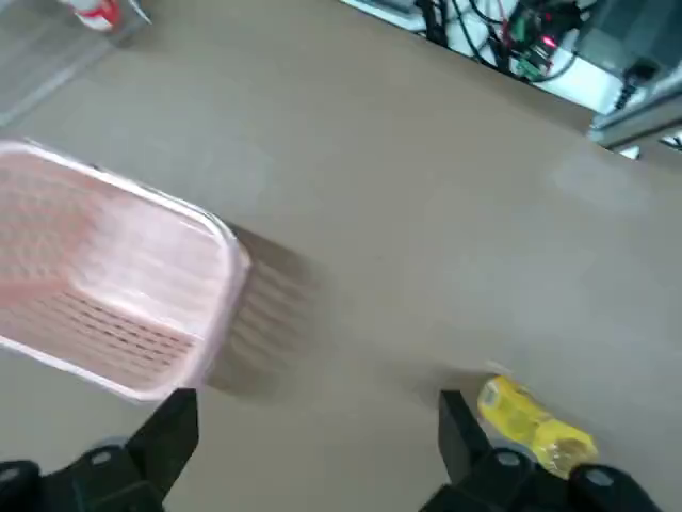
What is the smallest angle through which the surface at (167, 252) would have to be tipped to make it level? 1 degree
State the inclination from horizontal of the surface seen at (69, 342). 87 degrees
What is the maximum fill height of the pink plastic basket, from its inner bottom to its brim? 16.9cm
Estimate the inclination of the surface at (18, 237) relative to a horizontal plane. 85 degrees
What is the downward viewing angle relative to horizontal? 89 degrees
